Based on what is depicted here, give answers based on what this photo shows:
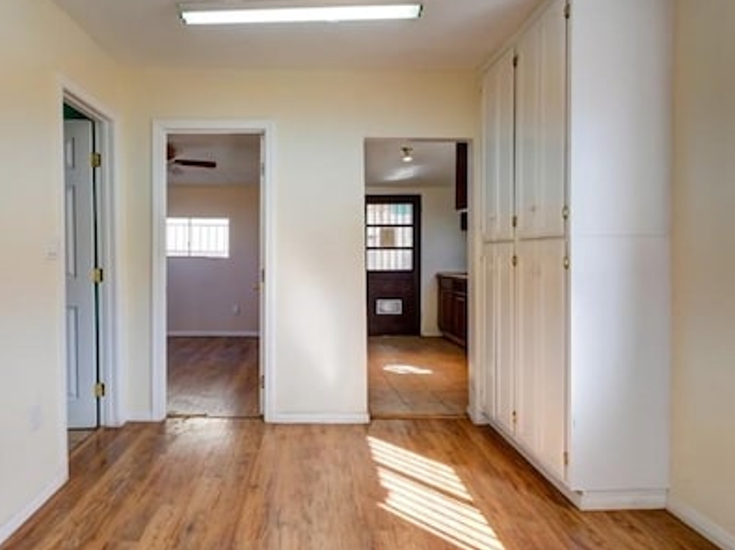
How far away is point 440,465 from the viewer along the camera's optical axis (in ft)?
9.93

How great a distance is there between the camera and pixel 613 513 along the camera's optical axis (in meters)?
2.52

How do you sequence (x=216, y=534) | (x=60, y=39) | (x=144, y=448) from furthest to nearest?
(x=144, y=448) → (x=60, y=39) → (x=216, y=534)

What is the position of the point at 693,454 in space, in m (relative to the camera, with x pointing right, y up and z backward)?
(1.40, -0.77, -2.44)

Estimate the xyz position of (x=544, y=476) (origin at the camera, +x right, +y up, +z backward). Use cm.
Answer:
(91, -106, -289)

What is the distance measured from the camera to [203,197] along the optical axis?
775cm

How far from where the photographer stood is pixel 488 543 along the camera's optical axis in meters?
2.22

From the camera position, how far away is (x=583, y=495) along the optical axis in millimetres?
2551

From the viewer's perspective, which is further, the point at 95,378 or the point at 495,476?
the point at 95,378

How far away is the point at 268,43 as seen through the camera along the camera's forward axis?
3.14m

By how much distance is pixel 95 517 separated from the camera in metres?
2.30

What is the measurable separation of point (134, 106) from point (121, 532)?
2.71 m

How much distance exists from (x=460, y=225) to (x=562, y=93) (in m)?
5.64

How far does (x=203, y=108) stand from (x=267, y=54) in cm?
62

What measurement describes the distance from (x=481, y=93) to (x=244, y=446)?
2.83m

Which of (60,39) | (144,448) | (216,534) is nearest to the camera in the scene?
(216,534)

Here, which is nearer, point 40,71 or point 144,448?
point 40,71

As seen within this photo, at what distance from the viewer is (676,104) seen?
8.19 ft

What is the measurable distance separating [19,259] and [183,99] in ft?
5.98

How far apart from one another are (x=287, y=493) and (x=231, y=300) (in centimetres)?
544

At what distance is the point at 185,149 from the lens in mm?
5558

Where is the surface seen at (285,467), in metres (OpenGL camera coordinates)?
(-0.47, -1.06, -2.93)

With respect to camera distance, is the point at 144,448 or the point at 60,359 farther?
the point at 144,448
